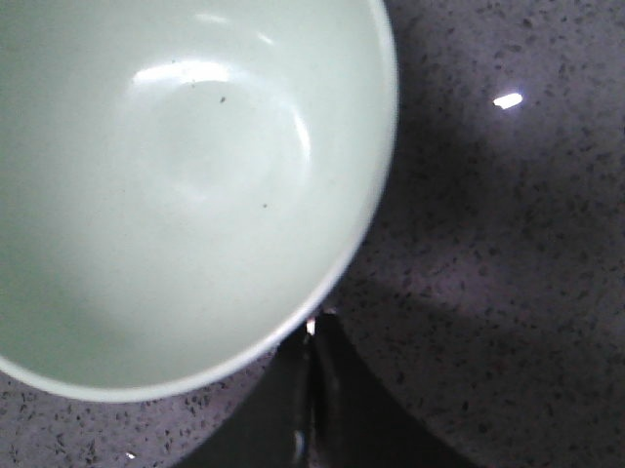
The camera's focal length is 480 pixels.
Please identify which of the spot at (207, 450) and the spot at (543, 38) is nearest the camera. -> The spot at (207, 450).
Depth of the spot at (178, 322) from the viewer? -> Roughly 137 millimetres.
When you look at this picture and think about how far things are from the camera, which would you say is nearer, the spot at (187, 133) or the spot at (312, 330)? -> The spot at (312, 330).
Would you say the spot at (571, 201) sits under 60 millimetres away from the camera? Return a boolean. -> False
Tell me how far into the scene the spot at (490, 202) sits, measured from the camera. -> Roughly 148 millimetres.
